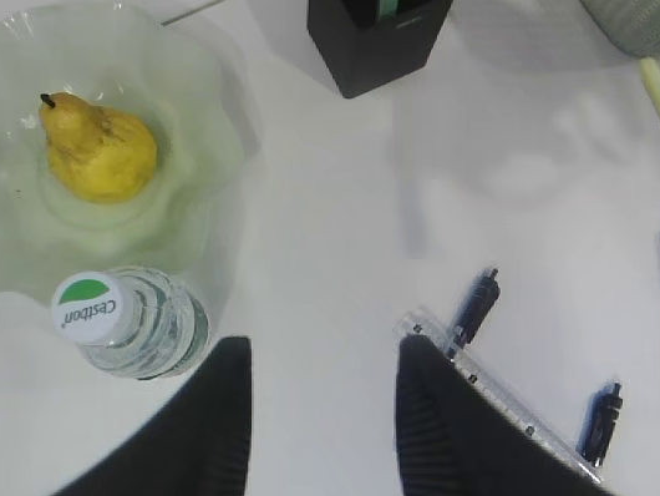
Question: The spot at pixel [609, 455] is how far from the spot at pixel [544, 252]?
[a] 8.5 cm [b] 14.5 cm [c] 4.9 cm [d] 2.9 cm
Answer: [b] 14.5 cm

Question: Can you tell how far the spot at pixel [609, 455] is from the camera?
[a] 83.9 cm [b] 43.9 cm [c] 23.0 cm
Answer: [b] 43.9 cm

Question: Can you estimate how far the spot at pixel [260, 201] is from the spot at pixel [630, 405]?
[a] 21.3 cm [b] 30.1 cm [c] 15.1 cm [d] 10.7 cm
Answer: [b] 30.1 cm

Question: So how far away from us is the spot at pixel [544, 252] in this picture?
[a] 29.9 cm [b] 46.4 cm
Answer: [b] 46.4 cm

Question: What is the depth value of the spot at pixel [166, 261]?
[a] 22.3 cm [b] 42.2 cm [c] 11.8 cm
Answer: [b] 42.2 cm

